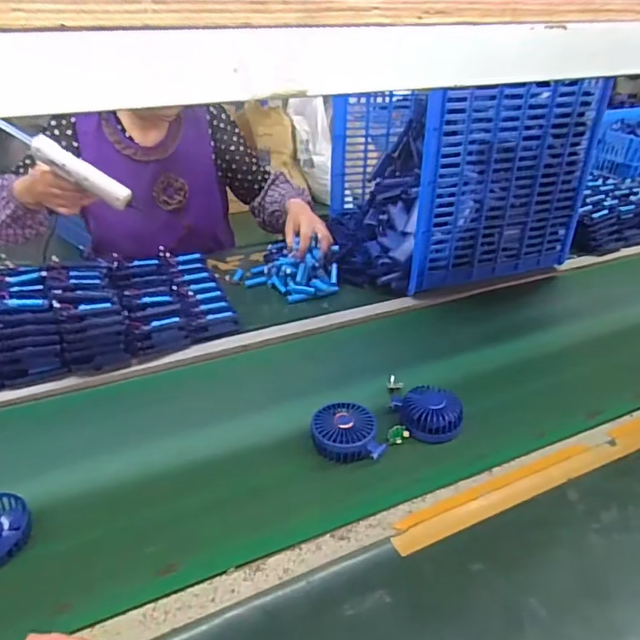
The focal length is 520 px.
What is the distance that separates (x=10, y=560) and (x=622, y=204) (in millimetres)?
1330

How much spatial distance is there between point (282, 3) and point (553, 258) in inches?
35.90

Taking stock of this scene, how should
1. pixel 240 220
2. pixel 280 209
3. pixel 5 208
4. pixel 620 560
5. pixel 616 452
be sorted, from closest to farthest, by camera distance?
pixel 620 560
pixel 616 452
pixel 5 208
pixel 280 209
pixel 240 220

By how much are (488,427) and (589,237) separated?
0.679 meters

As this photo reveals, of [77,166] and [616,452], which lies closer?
[616,452]

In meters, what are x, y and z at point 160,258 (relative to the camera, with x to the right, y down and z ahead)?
(-0.347, -0.135, 1.128)

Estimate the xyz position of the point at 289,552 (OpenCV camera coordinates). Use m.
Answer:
(-0.034, 0.257, 0.573)

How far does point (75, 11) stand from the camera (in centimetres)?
28.3

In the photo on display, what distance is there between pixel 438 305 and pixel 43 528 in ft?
2.483

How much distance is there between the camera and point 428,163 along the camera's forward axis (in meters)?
0.889

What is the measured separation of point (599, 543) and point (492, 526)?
11.8 centimetres

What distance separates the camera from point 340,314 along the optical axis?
1008mm

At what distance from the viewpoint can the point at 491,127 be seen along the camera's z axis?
2.967 ft

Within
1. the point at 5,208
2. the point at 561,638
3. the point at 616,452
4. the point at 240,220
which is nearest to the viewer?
the point at 561,638

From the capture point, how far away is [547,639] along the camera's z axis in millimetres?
502

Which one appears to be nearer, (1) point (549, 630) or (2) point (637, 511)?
(1) point (549, 630)

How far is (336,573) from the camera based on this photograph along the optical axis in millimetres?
547

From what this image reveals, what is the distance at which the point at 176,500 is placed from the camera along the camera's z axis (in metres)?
0.636

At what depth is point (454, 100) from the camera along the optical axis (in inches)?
34.12

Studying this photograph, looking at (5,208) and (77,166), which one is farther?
(5,208)

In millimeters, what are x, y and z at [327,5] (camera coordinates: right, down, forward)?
(5, -204, 336)

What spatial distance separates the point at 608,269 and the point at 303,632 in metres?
0.948

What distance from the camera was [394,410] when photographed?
74.2 cm
